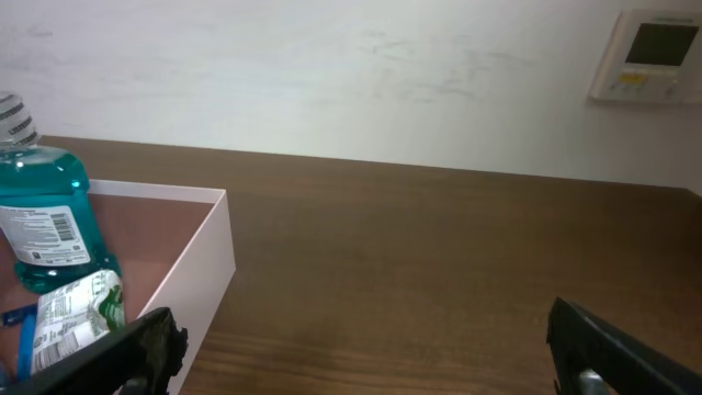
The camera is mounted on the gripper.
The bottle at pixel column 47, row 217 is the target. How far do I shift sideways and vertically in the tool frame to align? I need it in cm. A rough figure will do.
left 23, down 6
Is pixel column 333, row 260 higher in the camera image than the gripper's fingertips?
yes
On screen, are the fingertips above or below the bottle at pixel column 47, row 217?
below
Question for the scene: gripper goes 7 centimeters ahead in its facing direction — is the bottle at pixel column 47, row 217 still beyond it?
yes
